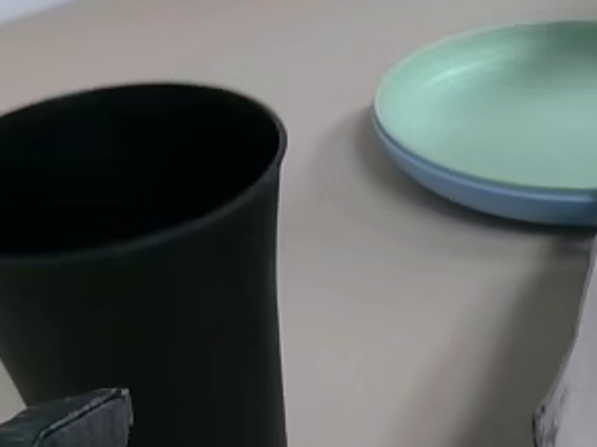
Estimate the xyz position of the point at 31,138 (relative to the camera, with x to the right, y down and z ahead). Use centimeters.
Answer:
(-6.3, -2.0, 19.3)

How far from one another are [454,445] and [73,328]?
12.8 cm

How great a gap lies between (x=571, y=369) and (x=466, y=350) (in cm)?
6.5

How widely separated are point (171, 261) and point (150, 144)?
0.06 meters

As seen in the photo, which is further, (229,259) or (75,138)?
(75,138)

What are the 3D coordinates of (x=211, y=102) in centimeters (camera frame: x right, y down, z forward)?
(-2.0, -2.8, 19.5)

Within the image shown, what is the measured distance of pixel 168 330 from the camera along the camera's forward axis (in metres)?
0.16

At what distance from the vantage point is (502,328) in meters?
0.28

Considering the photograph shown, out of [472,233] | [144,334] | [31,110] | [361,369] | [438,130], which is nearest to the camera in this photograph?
[144,334]

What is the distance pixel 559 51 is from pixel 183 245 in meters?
0.38

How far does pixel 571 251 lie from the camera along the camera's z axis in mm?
315

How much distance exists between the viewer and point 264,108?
18.2 centimetres

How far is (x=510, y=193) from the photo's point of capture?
32.2cm

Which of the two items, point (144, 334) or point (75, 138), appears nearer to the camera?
point (144, 334)

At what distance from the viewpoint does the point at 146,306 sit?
15.2cm

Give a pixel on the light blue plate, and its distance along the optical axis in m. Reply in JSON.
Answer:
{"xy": [482, 191], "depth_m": 0.329}

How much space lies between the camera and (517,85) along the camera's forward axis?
44.5 cm

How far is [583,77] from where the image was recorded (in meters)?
0.45
